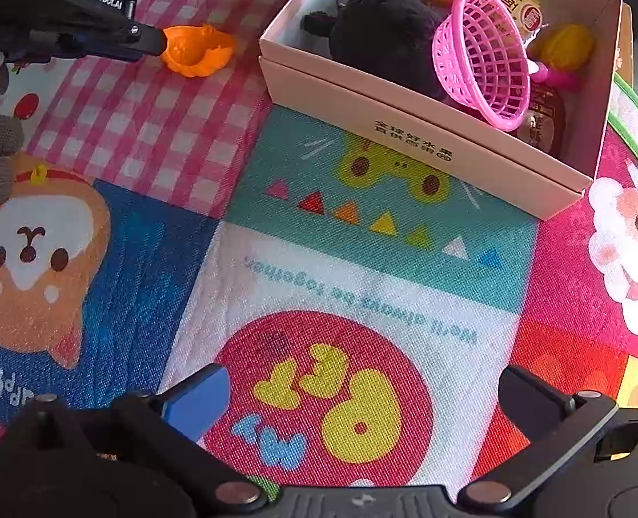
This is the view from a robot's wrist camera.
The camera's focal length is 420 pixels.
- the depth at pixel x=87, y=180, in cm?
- The camera sees pixel x=87, y=180 at a depth of 25.7 cm.
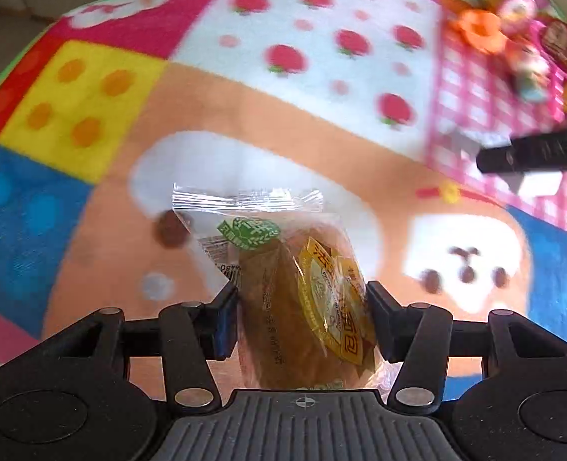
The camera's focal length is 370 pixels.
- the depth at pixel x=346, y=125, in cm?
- The camera sees pixel x=346, y=125 at a depth of 24.8 cm.
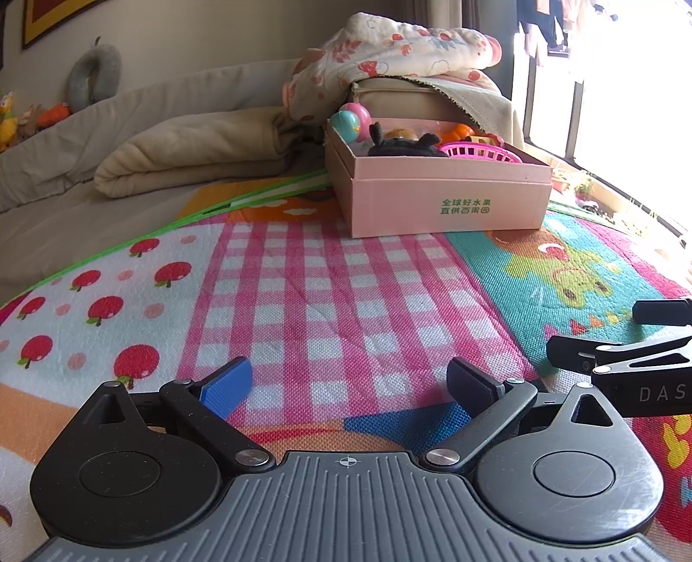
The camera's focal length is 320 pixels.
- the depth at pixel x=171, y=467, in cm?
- The camera sees pixel x=171, y=467 at a depth of 5.1 cm.
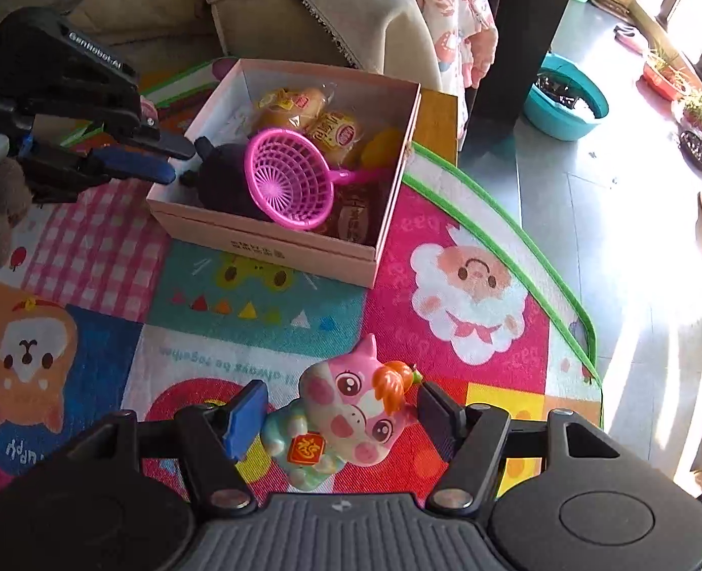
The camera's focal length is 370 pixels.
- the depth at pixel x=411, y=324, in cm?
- The camera sees pixel x=411, y=324 at a depth of 31.5 cm.
